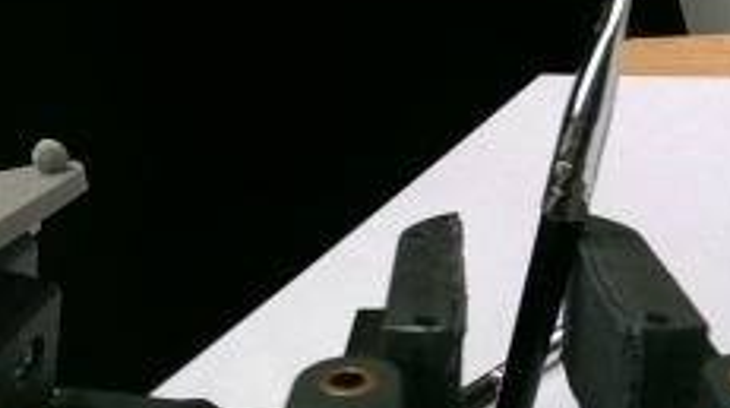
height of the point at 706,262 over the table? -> 0 mm.
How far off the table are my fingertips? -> 167 mm.
